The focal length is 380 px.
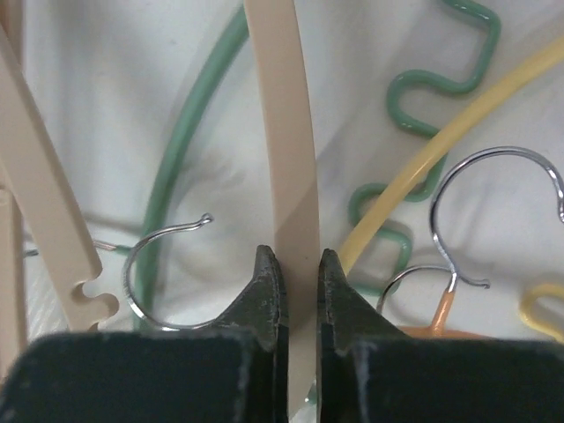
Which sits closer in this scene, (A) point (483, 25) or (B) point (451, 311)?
(A) point (483, 25)

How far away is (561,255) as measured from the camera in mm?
163

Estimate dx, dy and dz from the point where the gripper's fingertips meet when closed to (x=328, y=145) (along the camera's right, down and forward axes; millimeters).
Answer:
(10, -45, 10)

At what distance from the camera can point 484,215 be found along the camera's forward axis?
16.1cm

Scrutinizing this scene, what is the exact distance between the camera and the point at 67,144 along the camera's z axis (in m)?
0.17

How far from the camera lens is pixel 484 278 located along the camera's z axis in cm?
16.9

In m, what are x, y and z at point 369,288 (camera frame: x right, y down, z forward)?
(0.041, 0.036, 0.174)

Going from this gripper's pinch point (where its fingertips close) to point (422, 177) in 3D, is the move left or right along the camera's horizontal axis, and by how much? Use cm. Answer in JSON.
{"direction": "right", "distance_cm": 5.1}

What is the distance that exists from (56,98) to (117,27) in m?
0.04

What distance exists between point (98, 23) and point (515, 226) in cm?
19.4

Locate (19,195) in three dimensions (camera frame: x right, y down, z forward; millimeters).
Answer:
(-82, -5, 124)

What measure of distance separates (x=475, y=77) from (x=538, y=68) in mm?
24

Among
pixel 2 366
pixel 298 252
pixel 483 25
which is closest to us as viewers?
pixel 298 252

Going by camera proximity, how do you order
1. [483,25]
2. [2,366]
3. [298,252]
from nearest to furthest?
[298,252]
[483,25]
[2,366]

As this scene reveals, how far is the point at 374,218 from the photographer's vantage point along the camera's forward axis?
0.509ft

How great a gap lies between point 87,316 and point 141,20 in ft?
0.37

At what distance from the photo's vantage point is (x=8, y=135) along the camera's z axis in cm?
12.2

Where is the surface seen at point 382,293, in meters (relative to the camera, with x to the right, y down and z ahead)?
(0.047, 0.038, 0.174)

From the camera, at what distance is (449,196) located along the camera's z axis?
16.0 cm

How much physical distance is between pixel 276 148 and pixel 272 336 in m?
0.06

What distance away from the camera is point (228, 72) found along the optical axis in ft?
0.51

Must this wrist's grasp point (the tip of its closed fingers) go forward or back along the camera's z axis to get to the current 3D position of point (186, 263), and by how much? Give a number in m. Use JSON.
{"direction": "forward", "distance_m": 0.029}

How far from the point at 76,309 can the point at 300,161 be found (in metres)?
0.09

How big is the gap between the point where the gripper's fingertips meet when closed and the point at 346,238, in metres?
0.02

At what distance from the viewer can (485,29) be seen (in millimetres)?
143

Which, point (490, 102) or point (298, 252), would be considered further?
point (490, 102)
